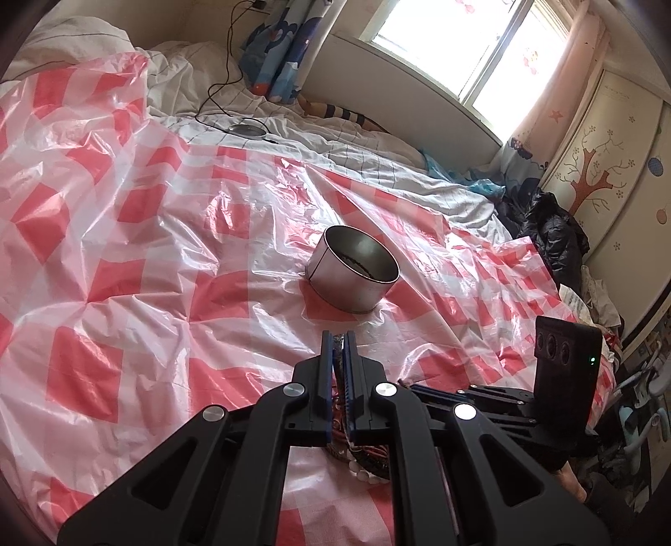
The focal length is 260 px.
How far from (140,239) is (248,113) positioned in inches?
25.10

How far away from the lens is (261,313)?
22.4cm

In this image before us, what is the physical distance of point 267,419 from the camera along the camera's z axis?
2.44 inches

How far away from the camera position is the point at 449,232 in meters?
0.655

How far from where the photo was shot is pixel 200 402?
13.0 centimetres

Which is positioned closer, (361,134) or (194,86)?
(194,86)

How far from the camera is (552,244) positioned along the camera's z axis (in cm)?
74.5

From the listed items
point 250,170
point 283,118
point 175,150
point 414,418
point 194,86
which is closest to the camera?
point 414,418

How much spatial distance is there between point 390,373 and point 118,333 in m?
0.237

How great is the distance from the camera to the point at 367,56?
2.662ft

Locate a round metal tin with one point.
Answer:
[355,271]

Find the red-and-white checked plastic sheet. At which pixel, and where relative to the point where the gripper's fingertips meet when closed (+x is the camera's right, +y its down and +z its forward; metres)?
[126,253], offset (-0.197, -0.054, 0.058)

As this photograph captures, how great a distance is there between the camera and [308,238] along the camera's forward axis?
1.114ft

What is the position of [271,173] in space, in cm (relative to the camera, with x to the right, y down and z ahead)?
(-10.6, -17.2, 41.7)

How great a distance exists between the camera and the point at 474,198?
0.956 metres

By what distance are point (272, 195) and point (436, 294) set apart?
280 mm

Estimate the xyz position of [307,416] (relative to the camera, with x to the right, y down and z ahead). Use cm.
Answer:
(-0.8, 4.3, 6.9)

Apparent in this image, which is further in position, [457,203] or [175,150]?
[457,203]

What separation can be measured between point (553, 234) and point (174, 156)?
120.6 centimetres
